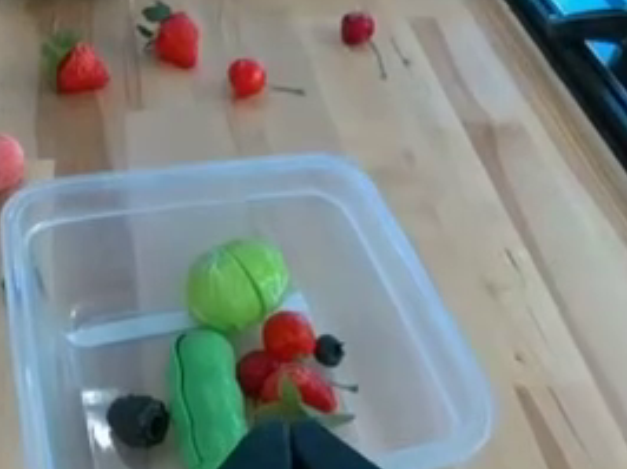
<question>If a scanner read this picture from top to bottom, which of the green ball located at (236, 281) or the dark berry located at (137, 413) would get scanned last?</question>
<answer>the dark berry</answer>
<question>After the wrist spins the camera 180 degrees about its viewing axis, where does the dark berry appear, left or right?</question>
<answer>right</answer>
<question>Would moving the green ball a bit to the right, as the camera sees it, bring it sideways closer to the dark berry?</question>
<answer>no</answer>
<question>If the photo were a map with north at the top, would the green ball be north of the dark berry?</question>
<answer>yes</answer>
